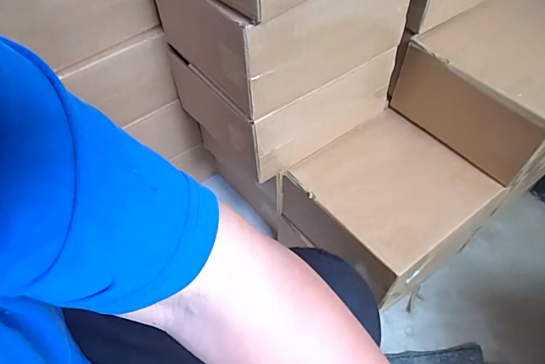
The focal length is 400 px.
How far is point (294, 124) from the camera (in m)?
0.556
